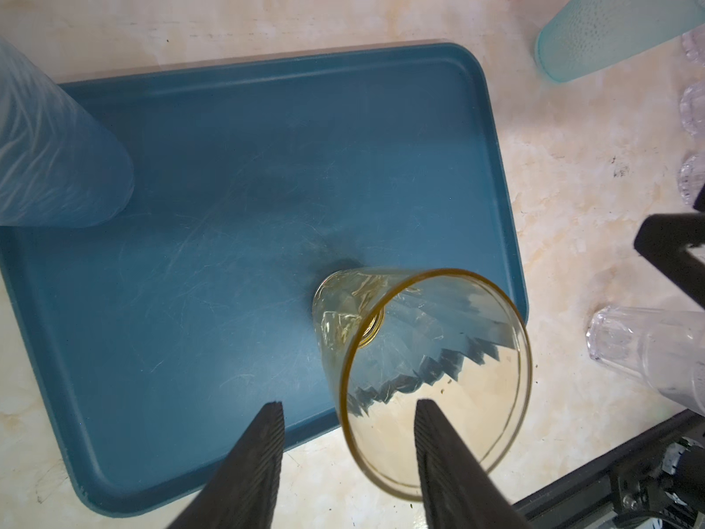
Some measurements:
Q: Robot, is the tray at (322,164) under 10 cm from your finger tips? Yes or no?
A: No
